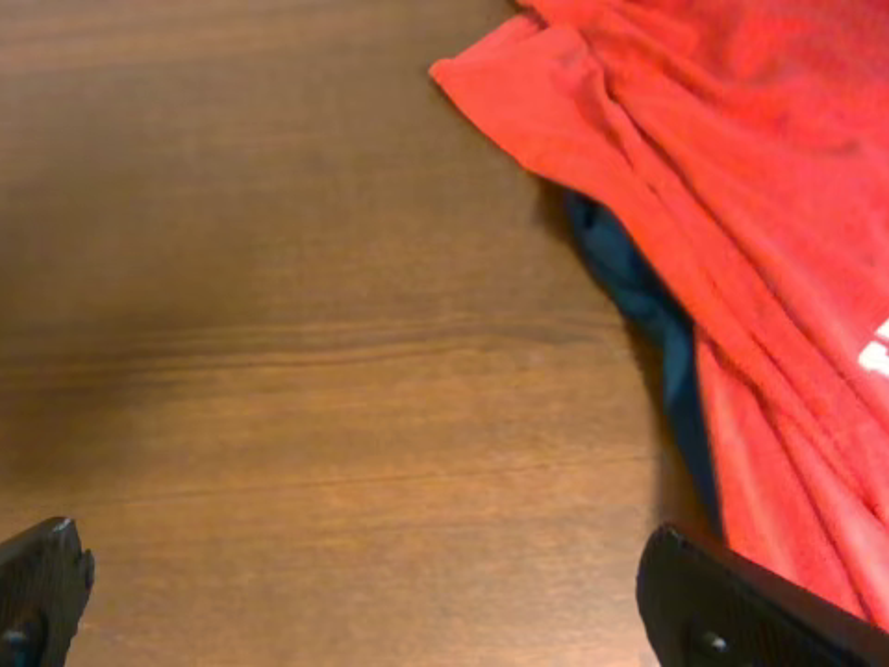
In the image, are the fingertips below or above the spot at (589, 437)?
In the image, the fingertips are below the spot at (589, 437).

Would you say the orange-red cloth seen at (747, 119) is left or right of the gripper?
Right, no doubt.

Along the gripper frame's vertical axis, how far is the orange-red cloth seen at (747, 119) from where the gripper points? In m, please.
Go 0.037 meters up.

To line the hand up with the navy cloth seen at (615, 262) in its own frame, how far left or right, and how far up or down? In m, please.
The gripper should go 0.152 meters to the right and 0.041 meters down.

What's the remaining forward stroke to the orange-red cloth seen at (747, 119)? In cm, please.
33.1 centimeters forward.

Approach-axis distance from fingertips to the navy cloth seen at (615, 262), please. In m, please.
Close to 0.277 meters.

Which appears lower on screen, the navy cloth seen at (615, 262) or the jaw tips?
The jaw tips are lower in the camera image.

